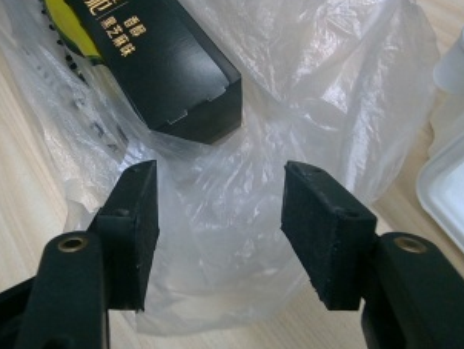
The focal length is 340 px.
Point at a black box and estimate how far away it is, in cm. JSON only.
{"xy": [155, 53], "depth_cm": 17.6}
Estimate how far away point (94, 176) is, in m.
0.211
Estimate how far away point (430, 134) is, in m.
0.186
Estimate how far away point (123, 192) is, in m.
0.083
